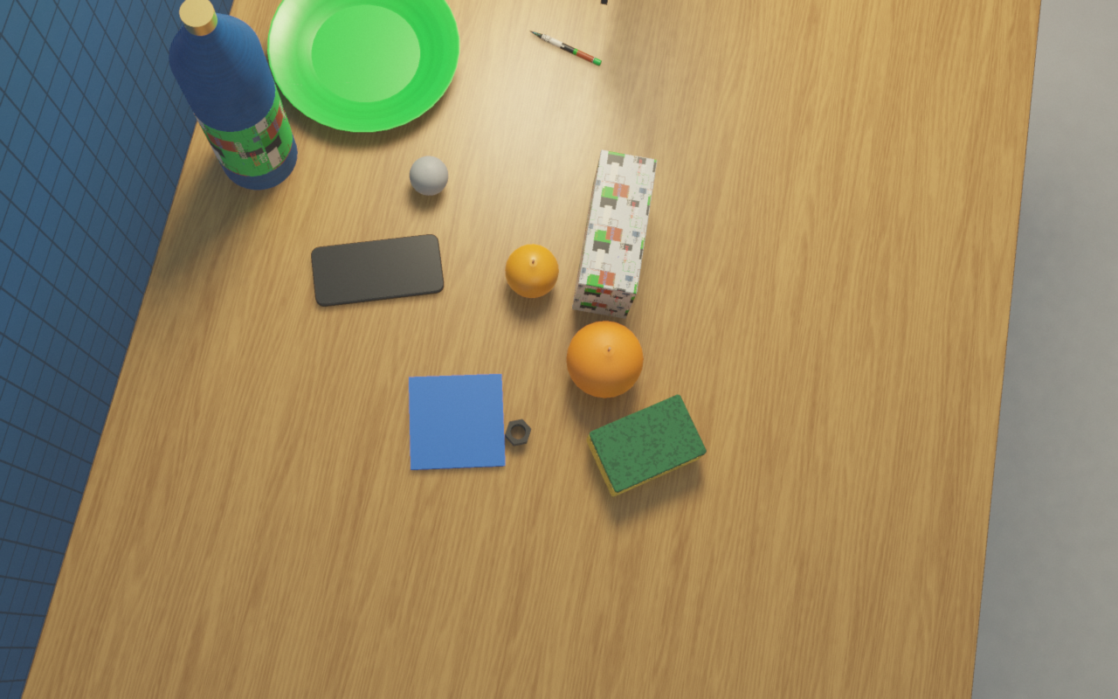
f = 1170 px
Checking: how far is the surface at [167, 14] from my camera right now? Approx. 1.61 metres.
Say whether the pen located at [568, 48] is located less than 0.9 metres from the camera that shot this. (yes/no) No.
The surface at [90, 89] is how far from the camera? Approx. 1.42 metres.
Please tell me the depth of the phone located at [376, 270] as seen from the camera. Approx. 1.32 metres.
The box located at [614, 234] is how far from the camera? Approx. 1.25 metres.
